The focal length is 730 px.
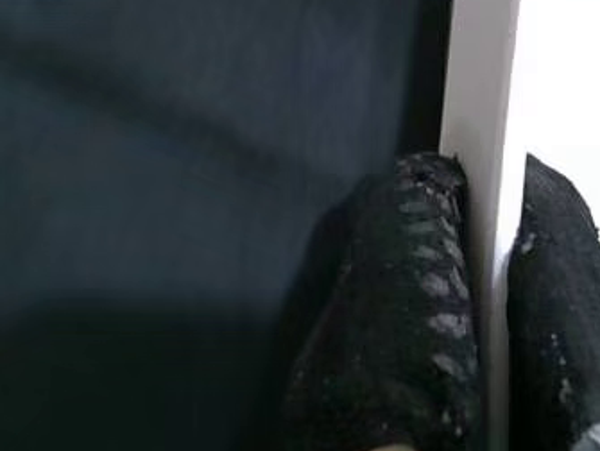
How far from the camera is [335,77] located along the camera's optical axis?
0.339ft

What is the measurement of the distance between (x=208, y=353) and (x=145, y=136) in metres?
0.032

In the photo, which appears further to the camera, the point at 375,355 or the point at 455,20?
the point at 455,20

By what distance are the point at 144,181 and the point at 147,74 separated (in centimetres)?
1.6

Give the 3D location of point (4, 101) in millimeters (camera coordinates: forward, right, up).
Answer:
(101, -39, 17)

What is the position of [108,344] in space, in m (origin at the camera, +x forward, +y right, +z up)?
(0.099, -0.024, -0.015)

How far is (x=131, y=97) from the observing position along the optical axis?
10.7 centimetres

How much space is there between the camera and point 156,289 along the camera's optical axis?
0.103 meters

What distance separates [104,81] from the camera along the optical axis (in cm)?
10.6

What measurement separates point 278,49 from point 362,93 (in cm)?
2.0

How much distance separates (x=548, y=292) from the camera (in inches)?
2.49

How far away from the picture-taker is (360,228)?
0.232 feet

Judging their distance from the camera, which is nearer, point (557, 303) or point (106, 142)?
point (557, 303)

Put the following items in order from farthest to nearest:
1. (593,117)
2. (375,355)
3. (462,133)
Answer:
(593,117) > (462,133) > (375,355)

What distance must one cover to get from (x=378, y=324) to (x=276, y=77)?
5.0cm

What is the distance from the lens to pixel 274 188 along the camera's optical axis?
0.104 meters

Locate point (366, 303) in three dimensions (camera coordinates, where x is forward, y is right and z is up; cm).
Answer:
(6.3, 0.6, -0.7)

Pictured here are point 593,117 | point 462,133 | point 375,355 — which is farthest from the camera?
point 593,117

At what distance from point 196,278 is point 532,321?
0.054m

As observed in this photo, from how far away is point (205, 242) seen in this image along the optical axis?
0.102 metres

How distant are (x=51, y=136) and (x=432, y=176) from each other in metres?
0.055

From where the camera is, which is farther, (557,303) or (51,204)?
(51,204)

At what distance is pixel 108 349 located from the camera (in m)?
0.099
